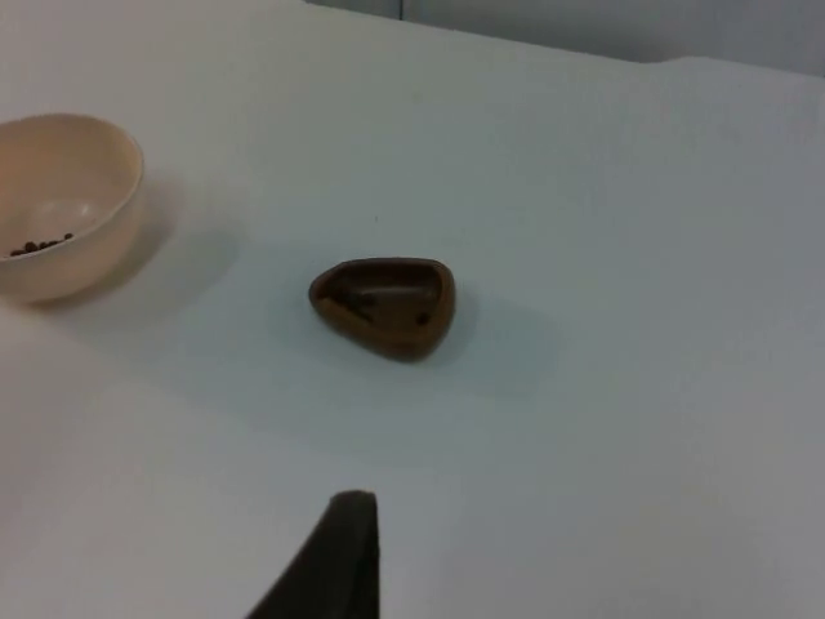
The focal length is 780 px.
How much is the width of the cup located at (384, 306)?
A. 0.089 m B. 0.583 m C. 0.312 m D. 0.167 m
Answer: A
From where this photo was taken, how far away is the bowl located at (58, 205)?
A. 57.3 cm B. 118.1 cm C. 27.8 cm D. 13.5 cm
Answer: A
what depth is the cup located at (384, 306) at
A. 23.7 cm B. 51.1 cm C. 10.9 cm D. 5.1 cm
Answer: B
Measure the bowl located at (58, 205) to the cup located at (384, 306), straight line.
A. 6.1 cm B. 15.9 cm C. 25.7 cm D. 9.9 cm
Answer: C
